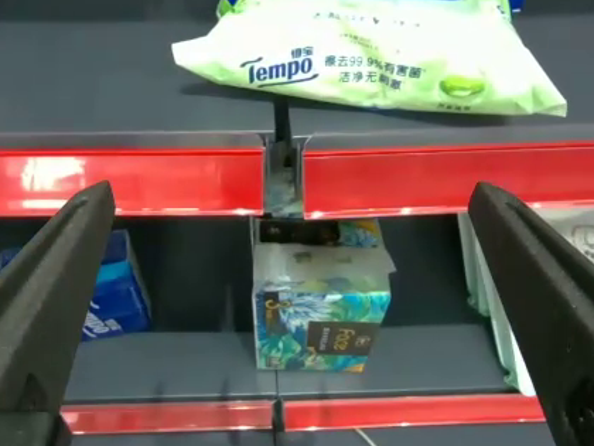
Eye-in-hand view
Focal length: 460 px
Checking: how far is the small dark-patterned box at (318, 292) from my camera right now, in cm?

The small dark-patterned box at (318, 292) is at a depth of 45.9 cm.

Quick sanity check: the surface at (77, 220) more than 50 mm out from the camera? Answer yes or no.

yes

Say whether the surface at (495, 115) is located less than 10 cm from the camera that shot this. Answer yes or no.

no

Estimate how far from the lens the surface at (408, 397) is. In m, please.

Relative to the camera, the surface at (408, 397) sits at a depth of 0.613 m.

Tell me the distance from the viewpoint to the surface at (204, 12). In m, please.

The surface at (204, 12) has a depth from the camera of 0.349 m.

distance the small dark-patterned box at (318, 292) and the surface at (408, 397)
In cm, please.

distance from the small dark-patterned box at (318, 292) to the surface at (408, 397) is roughly 25.0 cm

